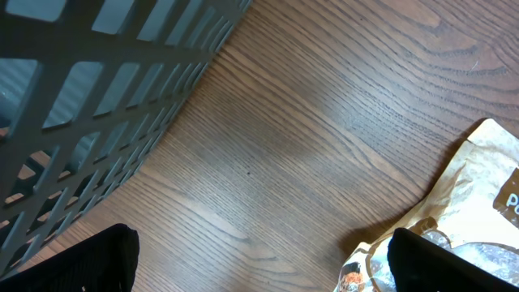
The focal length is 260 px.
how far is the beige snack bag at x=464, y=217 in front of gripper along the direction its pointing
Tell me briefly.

Approximately 11.0 cm.

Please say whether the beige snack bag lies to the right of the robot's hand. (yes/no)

yes

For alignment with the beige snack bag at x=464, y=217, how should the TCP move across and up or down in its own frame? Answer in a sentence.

Go 18.2 cm to the right and 8.6 cm down.

